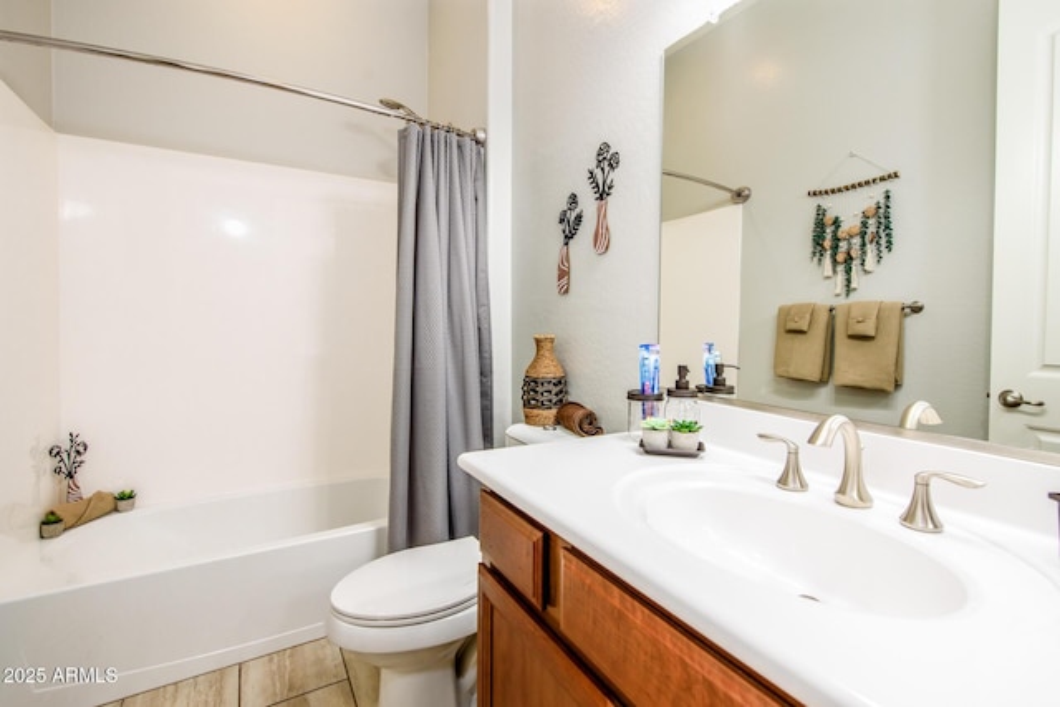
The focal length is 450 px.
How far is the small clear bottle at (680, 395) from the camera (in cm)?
110.8
